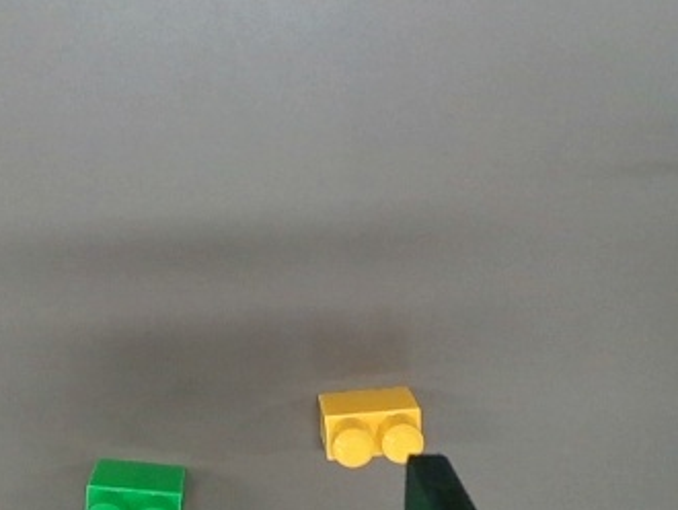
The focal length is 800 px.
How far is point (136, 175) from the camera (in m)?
0.531
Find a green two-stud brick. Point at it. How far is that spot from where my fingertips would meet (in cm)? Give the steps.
Where the fingertips would meet: at (174, 470), depth ~ 16.4 cm
Green two-stud brick: at (128, 494), depth ~ 51.9 cm
Ahead = object depth - fingertip depth = 51.9 - 16.4 = 35.5 cm
Right of the fingertips ~ -5.2 cm
Down from the fingertips ~ 15.0 cm
Total distance = sqrt(ahead**2 + right**2 + down**2) = sqrt(35.5**2 + (-5.2)**2 + 15.0**2) = 38.9 cm
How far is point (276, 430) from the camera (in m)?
0.554
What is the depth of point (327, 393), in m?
0.550
